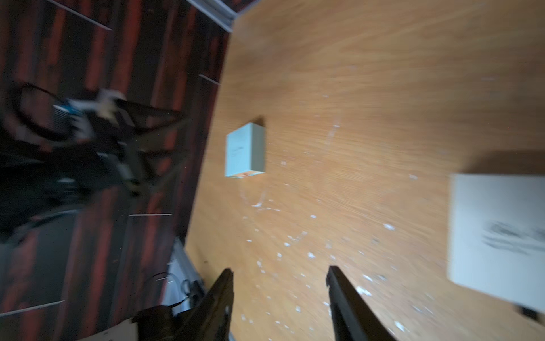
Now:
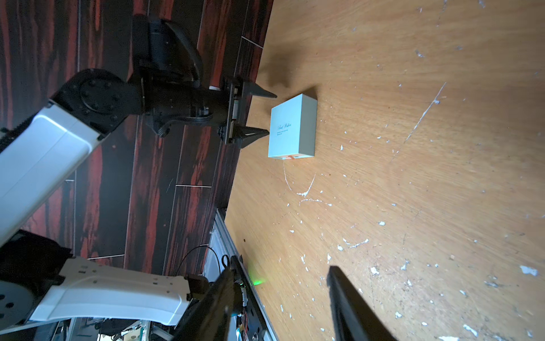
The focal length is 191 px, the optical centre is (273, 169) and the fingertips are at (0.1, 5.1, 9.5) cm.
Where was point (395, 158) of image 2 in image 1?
[317, 166]
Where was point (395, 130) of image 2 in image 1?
[315, 146]
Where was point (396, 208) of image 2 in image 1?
[320, 203]
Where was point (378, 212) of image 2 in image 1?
[310, 208]
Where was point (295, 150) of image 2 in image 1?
[247, 167]
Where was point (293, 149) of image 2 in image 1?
[246, 167]
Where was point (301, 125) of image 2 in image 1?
[251, 147]
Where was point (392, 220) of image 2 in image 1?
[319, 212]
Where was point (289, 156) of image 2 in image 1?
[244, 174]
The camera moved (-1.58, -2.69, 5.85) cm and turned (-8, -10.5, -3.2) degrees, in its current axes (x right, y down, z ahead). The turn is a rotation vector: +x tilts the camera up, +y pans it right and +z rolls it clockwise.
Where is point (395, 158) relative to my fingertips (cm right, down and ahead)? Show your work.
Same point in image 1: (317, 166)
Lens distortion: small
With the camera's turn undone = (317, 166) rotated by (8, 10.5, 3.2) degrees = (358, 142)
Shift in x = 358 - 395 = -37 px
Pixels from centre = 358 - 273 = 85 px
Depth = (focal length * move right - pixels from centre * move ahead) / shift = (191 * (-1.58) - 85 * 5.85) / (-37) = (-301.78 - 497.25) / (-37) = -799.03 / (-37) = 21.6 cm
Right of the camera = (x - centre x) * depth / focal length = (395 - 273) * 21.6 / 191 = 13.8 cm
Down from the camera = (y - centre y) * depth / focal length = (158 - 169) * 21.6 / 191 = -1.2 cm
From the fingertips = (right, down, depth) - fingertips = (13.8, -1.2, 21.6) - (0.1, 5.1, 9.5) = (13.7, -6.3, 12.1) cm
Is that point where the fingertips would close? no
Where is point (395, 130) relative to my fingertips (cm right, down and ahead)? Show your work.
Same point in image 1: (315, 146)
Lens distortion: small
With the camera's turn undone = (315, 146) rotated by (8, 10.5, 3.2) degrees = (358, 120)
Shift in x = 358 - 395 = -37 px
Pixels from centre = 358 - 273 = 85 px
Depth = (focal length * move right - pixels from centre * move ahead) / shift = (191 * (-1.58) - 85 * 5.85) / (-37) = (-301.78 - 497.25) / (-37) = -799.03 / (-37) = 21.6 cm
Right of the camera: about 13.7 cm
Down from the camera: about -4.2 cm
From the fingertips = (right, down, depth) - fingertips = (13.7, -4.2, 21.6) - (0.1, 5.1, 9.5) = (13.6, -9.3, 12.1) cm
Is that point where the fingertips would close? no
